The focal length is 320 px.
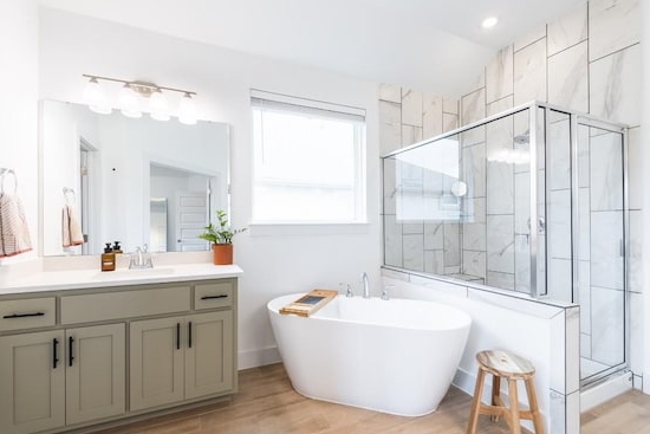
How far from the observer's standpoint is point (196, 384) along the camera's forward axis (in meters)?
1.94

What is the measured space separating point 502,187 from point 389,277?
4.13ft

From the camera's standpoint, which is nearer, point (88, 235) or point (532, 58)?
point (88, 235)

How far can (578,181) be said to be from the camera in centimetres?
220

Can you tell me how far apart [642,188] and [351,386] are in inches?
94.7

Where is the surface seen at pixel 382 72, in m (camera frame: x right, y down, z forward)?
(0.54, -1.36, 3.10)

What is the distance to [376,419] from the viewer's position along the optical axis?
6.33 ft

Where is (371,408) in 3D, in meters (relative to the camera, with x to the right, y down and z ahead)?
(0.29, 1.20, 2.02)

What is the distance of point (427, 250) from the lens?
3199 millimetres

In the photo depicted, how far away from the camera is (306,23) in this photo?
2.54m

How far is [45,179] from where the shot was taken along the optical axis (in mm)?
2071

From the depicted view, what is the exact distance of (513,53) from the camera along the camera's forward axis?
3.15 m

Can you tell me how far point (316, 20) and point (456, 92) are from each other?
1799mm

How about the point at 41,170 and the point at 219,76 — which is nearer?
the point at 41,170

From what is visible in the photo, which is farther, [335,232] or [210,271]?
[335,232]

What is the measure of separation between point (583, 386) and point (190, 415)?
8.15 feet

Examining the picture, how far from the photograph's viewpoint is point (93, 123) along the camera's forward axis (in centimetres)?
221

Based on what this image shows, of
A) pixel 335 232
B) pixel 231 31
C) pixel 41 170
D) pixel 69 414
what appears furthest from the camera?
pixel 335 232

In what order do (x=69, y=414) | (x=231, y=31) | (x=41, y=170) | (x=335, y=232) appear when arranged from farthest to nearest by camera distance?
(x=335, y=232) → (x=231, y=31) → (x=41, y=170) → (x=69, y=414)

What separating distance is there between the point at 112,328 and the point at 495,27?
3.69 m

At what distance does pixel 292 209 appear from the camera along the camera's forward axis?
2920 millimetres

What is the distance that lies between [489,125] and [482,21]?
39.0 inches

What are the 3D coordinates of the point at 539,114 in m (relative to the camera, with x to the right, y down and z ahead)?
(1.26, -0.60, 1.94)
